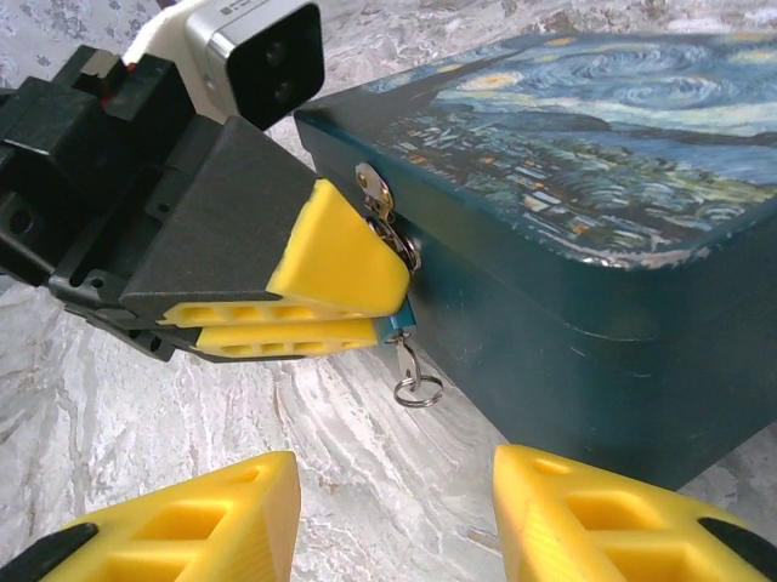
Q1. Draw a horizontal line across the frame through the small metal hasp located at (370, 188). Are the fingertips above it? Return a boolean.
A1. False.

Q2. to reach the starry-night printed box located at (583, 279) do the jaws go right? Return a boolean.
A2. True

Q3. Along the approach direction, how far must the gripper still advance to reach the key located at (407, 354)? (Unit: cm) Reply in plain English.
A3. Counting only the direction the gripper points, the key located at (407, 354) is ahead of the jaw tips by 5.4 cm.

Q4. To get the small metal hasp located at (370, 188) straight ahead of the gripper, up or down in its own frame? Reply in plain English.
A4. For pointing at the small metal hasp located at (370, 188), the required vertical shift in the gripper frame is up.

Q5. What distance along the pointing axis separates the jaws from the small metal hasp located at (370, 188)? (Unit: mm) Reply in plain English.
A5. The approach depth from the fingertips to the small metal hasp located at (370, 188) is about 71 mm.

